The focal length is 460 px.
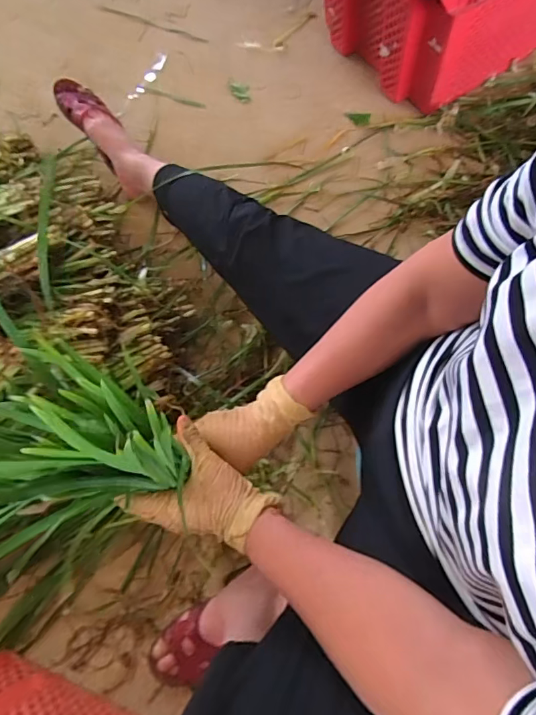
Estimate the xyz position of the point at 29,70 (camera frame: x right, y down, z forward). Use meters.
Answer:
(-0.535, -0.657, 0.988)

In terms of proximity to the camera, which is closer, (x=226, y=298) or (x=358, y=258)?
(x=358, y=258)

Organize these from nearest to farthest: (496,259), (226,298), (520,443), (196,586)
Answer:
1. (520,443)
2. (496,259)
3. (196,586)
4. (226,298)

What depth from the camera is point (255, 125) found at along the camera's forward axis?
911mm

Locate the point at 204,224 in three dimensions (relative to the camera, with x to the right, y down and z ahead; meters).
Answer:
(-0.096, -0.213, 0.690)

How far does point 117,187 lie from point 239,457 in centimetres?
65.9

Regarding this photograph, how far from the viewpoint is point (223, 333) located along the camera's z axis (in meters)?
0.794

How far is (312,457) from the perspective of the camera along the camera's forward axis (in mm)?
739

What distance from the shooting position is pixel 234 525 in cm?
42.8

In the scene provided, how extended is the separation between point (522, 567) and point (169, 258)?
2.425 feet

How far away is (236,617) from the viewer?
0.584 meters

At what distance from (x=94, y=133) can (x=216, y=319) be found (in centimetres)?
42.0

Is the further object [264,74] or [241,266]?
[264,74]

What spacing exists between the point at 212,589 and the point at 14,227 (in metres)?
0.590

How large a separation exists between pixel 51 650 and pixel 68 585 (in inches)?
2.95

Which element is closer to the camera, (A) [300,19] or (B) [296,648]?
(B) [296,648]

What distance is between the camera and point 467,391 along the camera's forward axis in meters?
0.273

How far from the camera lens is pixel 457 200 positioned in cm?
79.8

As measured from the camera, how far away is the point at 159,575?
71.5 cm

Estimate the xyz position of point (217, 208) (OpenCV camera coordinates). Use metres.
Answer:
(-0.075, -0.236, 0.684)

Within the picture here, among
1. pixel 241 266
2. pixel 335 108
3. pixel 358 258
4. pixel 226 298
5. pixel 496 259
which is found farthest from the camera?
pixel 335 108

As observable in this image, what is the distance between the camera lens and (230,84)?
0.934 metres

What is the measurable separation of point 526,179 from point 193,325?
0.613 metres
